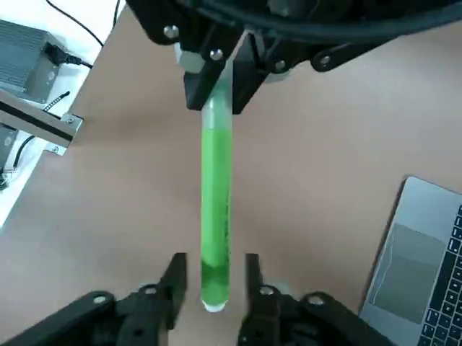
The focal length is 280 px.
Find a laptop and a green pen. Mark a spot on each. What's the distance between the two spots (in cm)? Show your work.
Laptop: at (413, 303), depth ≈ 43.6 cm
Green pen: at (217, 112), depth ≈ 15.4 cm
Difference across the image ≈ 37.5 cm
Depth difference = 43.6 - 15.4 = 28.2 cm
Total distance = sqrt(difference across the image^2 + depth difference^2) = sqrt(37.5^2 + 28.2^2) = 46.9 cm
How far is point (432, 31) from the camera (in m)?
0.504
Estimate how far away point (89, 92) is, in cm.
51.5
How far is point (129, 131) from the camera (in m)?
0.503
